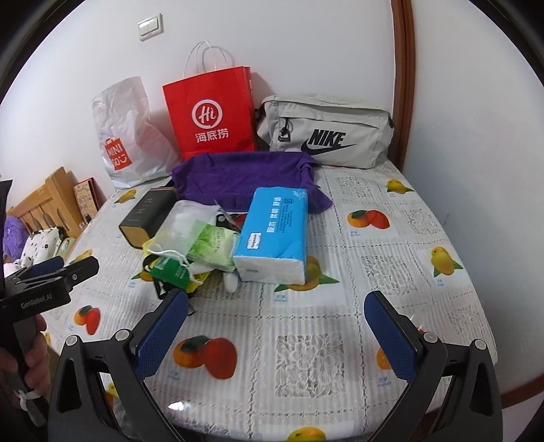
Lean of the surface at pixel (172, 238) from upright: 80 degrees
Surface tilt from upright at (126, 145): 1 degree
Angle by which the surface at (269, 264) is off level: 88 degrees
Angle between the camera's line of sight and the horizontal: 40 degrees
